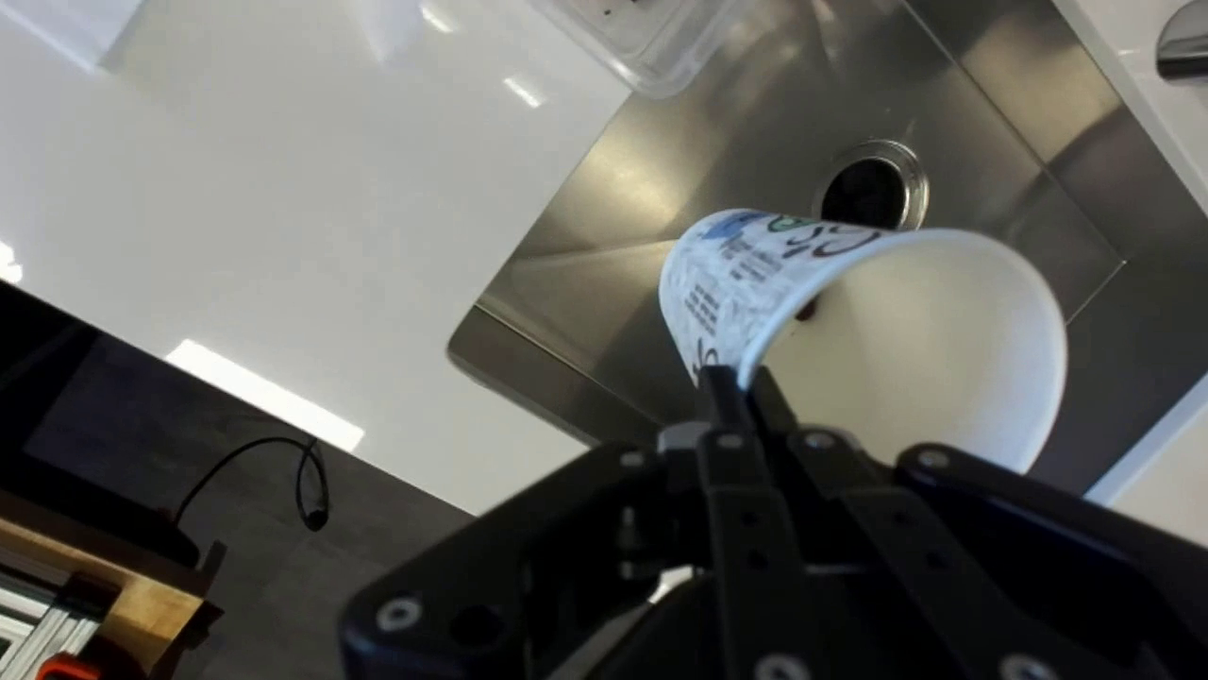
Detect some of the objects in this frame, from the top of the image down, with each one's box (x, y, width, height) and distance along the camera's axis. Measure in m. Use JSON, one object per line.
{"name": "stainless steel sink", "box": [449, 0, 759, 492], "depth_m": 0.645}
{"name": "black cable", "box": [174, 436, 155, 95], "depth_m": 1.384}
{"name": "wooden table", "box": [0, 490, 224, 183], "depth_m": 0.585}

